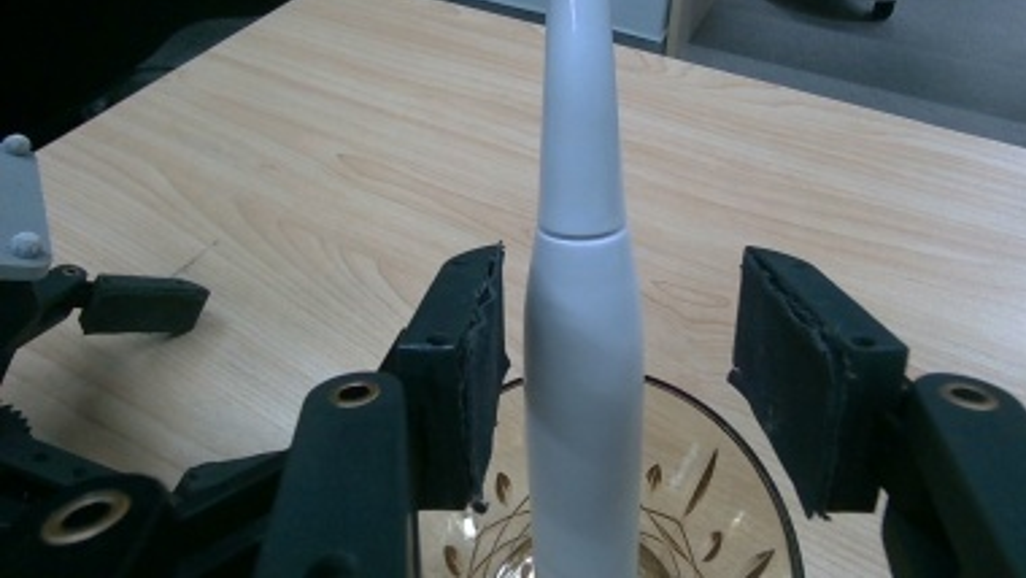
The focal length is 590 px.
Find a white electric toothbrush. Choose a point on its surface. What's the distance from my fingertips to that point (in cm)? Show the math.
Where the fingertips would meet: pixel (617, 299), depth ≈ 11.2 cm
White electric toothbrush: pixel (581, 301), depth ≈ 9.0 cm
Ahead = object depth − fingertip depth = 9.0 − 11.2 = -2.2 cm
Right of the fingertips ≈ -0.7 cm
Down from the fingertips ≈ -0.1 cm
Total distance = √(ahead² + right² + down²) = √((-2.2)² + (-0.7)² + (-0.1)²) = 2.3 cm
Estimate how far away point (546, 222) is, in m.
0.091
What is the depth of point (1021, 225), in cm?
29.9
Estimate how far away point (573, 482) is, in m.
0.103
